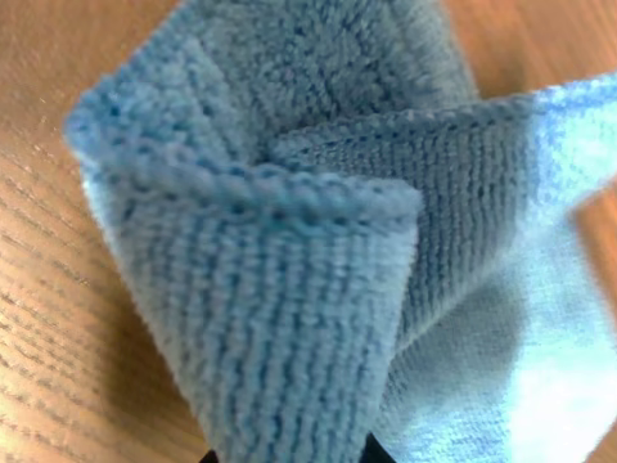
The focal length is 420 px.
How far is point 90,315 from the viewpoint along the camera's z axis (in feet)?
0.32

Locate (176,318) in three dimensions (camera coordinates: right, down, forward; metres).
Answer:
(-0.024, 0.016, 0.075)

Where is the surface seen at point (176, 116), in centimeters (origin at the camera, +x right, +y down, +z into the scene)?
(-3.0, -2.6, 9.4)

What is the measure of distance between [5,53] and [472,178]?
0.13 meters

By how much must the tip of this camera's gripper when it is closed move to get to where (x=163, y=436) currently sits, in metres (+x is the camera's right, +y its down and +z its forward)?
(-0.033, 0.021, 0.014)

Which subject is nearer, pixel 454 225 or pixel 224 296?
pixel 224 296

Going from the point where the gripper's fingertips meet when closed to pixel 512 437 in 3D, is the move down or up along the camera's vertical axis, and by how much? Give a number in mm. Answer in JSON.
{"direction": "down", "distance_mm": 50}

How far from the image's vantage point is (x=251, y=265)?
0.08m

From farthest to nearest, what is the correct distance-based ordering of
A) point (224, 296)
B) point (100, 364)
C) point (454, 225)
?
point (454, 225) → point (100, 364) → point (224, 296)

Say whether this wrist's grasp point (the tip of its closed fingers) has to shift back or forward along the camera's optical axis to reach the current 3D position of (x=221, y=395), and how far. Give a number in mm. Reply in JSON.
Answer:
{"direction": "back", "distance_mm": 24}

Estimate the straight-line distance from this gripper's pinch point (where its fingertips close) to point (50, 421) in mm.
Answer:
57

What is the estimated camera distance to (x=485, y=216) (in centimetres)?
14.0

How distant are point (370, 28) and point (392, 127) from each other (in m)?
0.03

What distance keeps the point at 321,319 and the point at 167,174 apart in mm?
39

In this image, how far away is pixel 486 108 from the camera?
5.33 inches

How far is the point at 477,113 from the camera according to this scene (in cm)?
13.4

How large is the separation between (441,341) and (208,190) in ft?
0.35

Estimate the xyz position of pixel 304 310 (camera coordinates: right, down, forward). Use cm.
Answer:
(-0.1, 1.4, 7.6)

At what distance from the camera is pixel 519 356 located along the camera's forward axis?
16.9cm

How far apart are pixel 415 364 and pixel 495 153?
75mm

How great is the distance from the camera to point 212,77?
3.88 inches

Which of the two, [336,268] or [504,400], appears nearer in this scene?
[336,268]

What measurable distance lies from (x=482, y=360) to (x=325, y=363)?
107mm

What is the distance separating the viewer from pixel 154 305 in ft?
0.25

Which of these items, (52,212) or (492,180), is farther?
(492,180)

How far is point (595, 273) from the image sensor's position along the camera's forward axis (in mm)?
181

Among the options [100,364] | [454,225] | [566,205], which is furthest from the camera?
[566,205]
